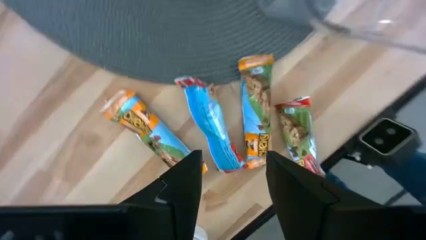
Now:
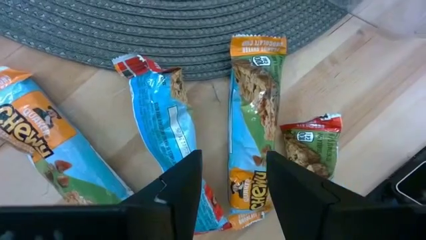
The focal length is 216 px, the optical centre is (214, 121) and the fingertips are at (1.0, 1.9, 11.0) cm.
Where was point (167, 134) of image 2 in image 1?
[208, 117]
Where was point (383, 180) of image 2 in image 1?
[353, 134]
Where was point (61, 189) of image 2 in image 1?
[156, 149]
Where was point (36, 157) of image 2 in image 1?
[141, 134]
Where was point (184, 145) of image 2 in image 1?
[217, 122]
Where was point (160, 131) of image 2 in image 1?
[204, 116]
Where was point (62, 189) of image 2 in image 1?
[157, 149]
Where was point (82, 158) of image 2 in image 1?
[164, 133]
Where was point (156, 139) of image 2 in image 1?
[202, 120]
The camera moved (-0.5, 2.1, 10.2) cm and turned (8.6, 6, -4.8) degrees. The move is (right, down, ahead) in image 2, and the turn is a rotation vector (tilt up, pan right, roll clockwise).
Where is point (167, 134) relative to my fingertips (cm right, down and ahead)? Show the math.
Match in image 1: (208, 117)
Lens distortion: small
With the camera's turn undone = (208, 117) rotated by (-8.6, -6, 4.8) degrees = (184, 148)
Disparity in x = 184 - 167 = 17 px
Pixels from centre = 184 - 214 = -30 px
Depth = (focal length · move right - pixels from centre · move ahead) / disparity = (216 · (-0.5) - (-30) · 10.2) / 17 = (-108 - (-306)) / 17 = 198 / 17 = 11.6 cm
Right of the camera = (x - centre x) · depth / focal length = (167 - 214) · 11.6 / 216 = -2.5 cm
Down from the camera = (y - centre y) · depth / focal length = (134 - 121) · 11.6 / 216 = 0.7 cm
From the fingertips = (right, down, depth) - fingertips = (-2.5, 0.7, 11.6) - (1.0, 1.9, 11.0) = (-3.5, -1.2, 0.6) cm
If I closed now, would that point be between the fingertips? maybe
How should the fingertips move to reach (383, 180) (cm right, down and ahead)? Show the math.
Match in image 1: (353, 134)
Lens distortion: small
With the camera's turn undone = (353, 134) rotated by (-8.6, -6, 4.8) degrees = (323, 176)
Disparity in x = 323 - 383 = -60 px
Pixels from centre = 323 - 214 = 109 px
Depth = (focal length · move right - pixels from centre · move ahead) / disparity = (216 · (-0.5) - 109 · 10.2) / (-60) = (-108 - 1111.8) / (-60) = -1219.8 / (-60) = 20.3 cm
Right of the camera ≈ 16.1 cm
Down from the camera ≈ 5.5 cm
From the fingertips = (right, down, depth) - fingertips = (16.1, 5.5, 20.3) - (1.0, 1.9, 11.0) = (15.1, 3.6, 9.3) cm
If I closed now, would that point be between the fingertips? no
